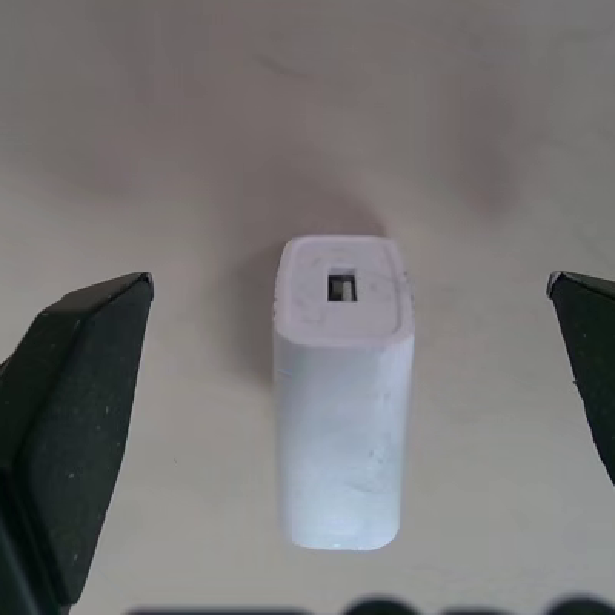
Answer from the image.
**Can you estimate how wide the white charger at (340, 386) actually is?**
~2.2 centimeters

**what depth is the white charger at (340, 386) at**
~9.5 centimeters

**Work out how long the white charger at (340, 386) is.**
~5.8 centimeters

